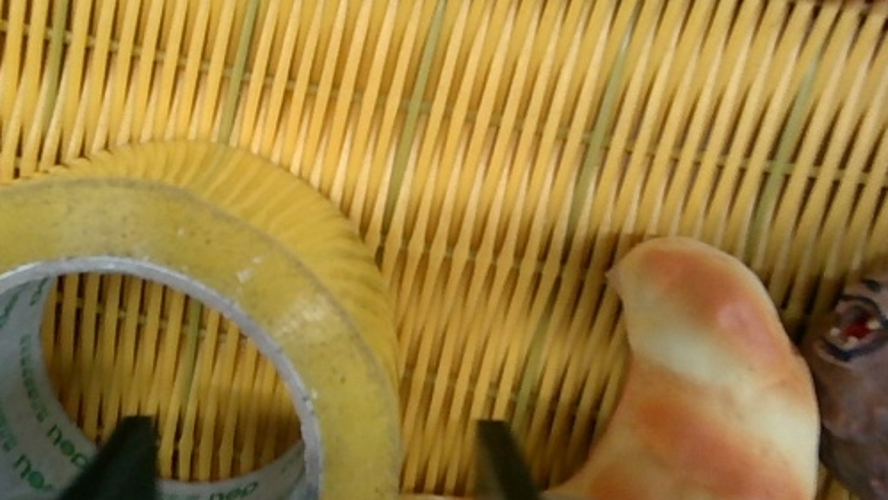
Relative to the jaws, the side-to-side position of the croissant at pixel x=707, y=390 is 8.5 centimetres right.
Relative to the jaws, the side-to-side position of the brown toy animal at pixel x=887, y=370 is 12.2 centimetres right.
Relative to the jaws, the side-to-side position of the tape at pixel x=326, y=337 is 0.3 centimetres right.
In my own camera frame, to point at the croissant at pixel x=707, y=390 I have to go up.
